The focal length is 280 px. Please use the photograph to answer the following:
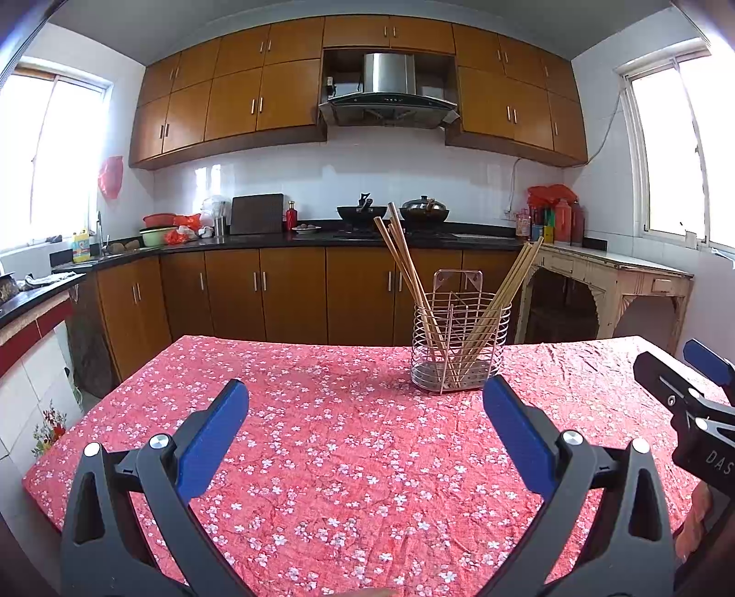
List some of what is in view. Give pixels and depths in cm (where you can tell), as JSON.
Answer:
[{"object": "wire utensil holder", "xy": [461, 349]}, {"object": "cream side table", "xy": [611, 284]}, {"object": "red floral cloth", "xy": [349, 459], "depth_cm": 26.7}]

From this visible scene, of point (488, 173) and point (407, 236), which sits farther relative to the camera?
point (488, 173)

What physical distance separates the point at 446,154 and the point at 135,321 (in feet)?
7.82

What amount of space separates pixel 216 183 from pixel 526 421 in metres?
2.43

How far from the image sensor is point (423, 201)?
1.64 metres

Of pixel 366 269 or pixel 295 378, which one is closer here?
pixel 295 378

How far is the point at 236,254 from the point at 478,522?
1620mm

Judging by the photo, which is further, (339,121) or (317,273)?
(339,121)

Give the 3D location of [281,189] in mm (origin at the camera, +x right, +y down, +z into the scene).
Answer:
(-632, -811, 1939)

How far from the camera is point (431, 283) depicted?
1.54m

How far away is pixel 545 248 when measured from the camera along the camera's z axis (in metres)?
1.23

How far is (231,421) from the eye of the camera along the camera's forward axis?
9.2 centimetres

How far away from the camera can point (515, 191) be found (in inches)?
76.00

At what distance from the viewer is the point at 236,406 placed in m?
0.10

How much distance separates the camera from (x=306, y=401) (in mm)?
367

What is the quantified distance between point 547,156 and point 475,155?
1.953 ft

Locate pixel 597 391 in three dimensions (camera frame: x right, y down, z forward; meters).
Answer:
(0.395, 0.158, 0.344)

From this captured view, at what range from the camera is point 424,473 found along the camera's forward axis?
247 mm
